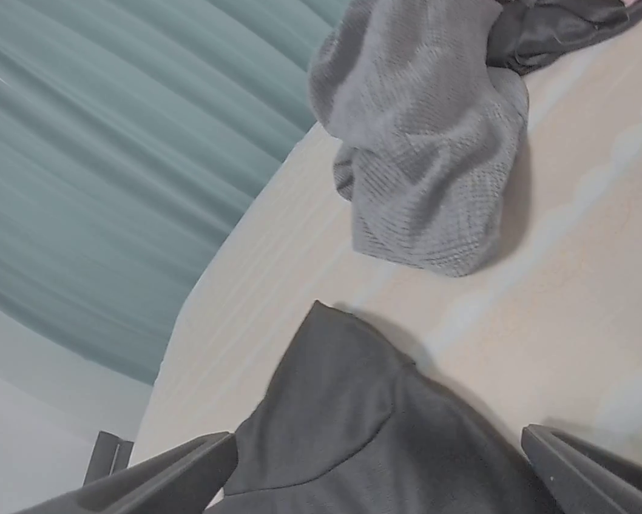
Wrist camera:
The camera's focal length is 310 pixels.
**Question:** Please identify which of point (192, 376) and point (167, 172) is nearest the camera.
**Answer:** point (192, 376)

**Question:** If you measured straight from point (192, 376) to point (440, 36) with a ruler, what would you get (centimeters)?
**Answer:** 66.0cm

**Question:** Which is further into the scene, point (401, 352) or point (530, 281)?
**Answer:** point (401, 352)

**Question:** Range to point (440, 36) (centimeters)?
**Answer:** 15.6cm

